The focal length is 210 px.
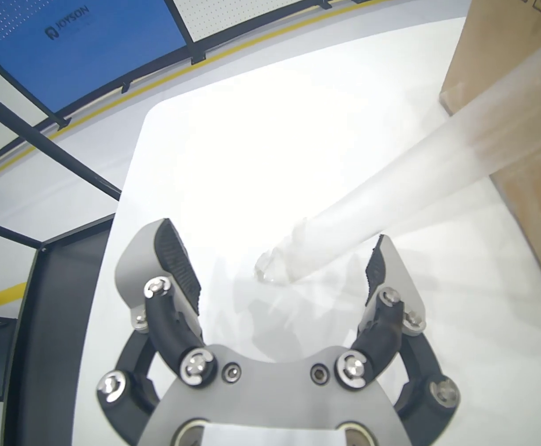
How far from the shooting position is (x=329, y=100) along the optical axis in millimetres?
247

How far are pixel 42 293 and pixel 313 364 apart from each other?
789mm

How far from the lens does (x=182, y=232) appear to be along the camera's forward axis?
214mm

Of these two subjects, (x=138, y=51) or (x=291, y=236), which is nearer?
(x=291, y=236)

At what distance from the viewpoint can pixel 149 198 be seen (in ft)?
0.82

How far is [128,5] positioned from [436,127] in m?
2.22

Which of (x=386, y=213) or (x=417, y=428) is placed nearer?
(x=417, y=428)

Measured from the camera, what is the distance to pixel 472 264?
0.448 feet

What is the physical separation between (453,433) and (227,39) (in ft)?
7.81

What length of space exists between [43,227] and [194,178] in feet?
5.75

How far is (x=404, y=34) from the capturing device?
27.3cm

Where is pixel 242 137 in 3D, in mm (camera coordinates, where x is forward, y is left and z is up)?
(255, 33, 103)

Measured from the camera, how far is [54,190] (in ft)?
4.80

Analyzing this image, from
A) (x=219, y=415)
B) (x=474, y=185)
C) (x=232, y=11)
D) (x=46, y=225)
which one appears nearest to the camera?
(x=219, y=415)

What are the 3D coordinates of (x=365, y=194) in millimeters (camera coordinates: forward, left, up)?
(176, -80, 24)

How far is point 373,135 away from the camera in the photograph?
0.21 meters

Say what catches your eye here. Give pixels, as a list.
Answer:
- clear tape strip (383, 195)

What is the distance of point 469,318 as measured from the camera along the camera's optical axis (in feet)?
0.41
